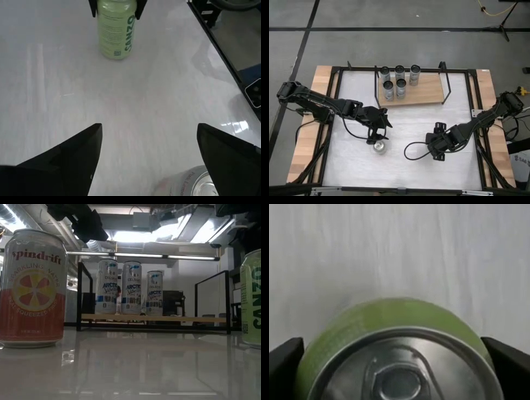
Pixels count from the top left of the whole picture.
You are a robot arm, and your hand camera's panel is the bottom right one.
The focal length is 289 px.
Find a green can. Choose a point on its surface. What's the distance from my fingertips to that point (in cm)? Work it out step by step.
Where the fingertips would meet: at (396, 357), depth ≈ 10.9 cm
Green can: at (396, 380), depth ≈ 7.9 cm
Forward = object depth − fingertip depth = 7.9 − 10.9 = -3.0 cm
Right of the fingertips ≈ -0.3 cm
Down from the fingertips ≈ 0.1 cm
Straight-line distance = √(forward² + right² + down²) = √((-3.0)² + (-0.3)² + 0.1²) = 3.0 cm
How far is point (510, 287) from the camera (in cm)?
20.4
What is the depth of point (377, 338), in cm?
7.9
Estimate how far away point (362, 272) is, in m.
0.198
